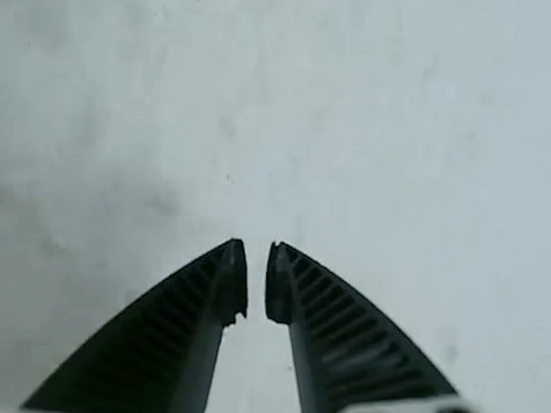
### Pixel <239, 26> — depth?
0.222 m

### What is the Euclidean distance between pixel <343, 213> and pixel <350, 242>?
0.013 m

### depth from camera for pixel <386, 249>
0.234 m

